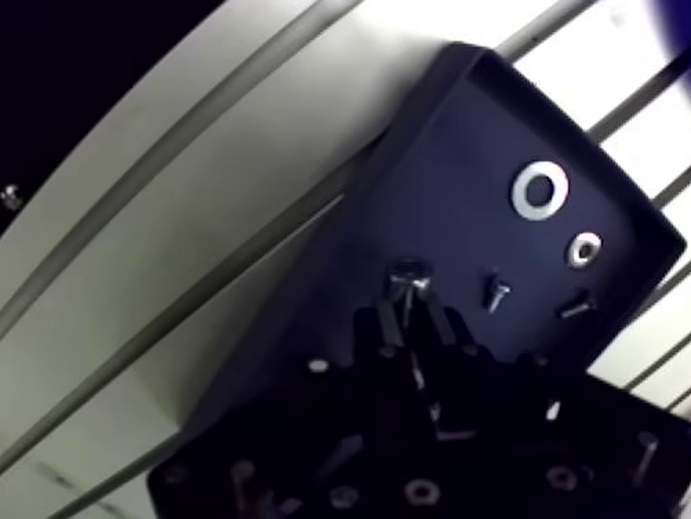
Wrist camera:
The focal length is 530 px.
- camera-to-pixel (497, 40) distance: 0.17 meters.
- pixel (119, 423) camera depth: 0.23 meters.
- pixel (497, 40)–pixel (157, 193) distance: 0.13 meters.
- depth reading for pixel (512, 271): 0.21 meters.
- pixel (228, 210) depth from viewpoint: 0.19 meters.
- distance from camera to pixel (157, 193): 0.18 meters.
